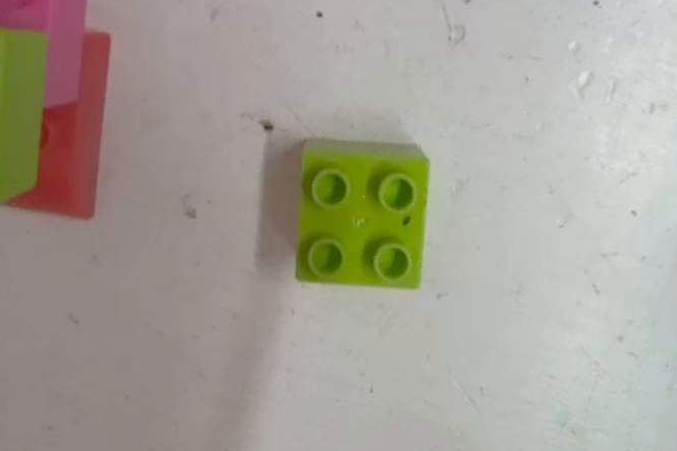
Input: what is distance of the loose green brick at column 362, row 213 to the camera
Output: About 166 millimeters
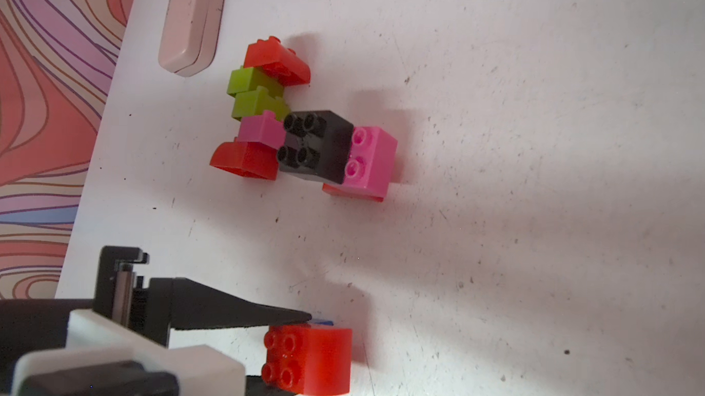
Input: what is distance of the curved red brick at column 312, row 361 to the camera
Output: About 185 millimeters
